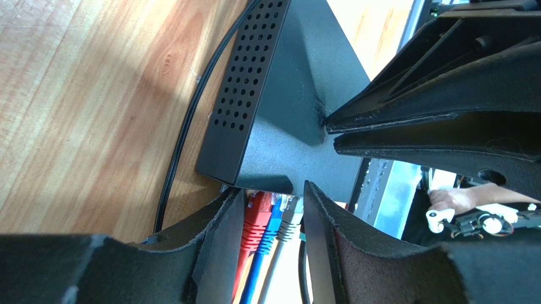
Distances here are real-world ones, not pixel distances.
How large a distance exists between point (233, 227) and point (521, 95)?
107mm

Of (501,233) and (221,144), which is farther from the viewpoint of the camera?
(501,233)

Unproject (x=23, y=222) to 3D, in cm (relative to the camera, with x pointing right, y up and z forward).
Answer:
(-7.1, -1.9, 7.7)

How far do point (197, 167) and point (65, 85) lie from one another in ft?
0.188

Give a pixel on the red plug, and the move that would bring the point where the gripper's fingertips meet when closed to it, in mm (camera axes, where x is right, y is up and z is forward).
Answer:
[255,214], offset (-9, -12, -5)

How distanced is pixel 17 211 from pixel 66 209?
12mm

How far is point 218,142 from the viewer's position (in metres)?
0.119

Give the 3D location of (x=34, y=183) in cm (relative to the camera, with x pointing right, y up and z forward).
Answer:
(-6.8, -0.8, 7.7)

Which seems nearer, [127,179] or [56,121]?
[56,121]

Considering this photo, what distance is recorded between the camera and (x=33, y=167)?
7.6 cm

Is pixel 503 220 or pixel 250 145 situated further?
pixel 503 220

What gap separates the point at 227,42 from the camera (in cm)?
12.3

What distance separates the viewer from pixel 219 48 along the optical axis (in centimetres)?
11.9

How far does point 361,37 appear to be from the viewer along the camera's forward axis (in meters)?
0.246

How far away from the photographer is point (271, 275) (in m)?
0.206

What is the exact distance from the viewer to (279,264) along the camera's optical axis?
0.213 meters

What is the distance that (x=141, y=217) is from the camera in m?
0.108

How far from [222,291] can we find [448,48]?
0.138 meters
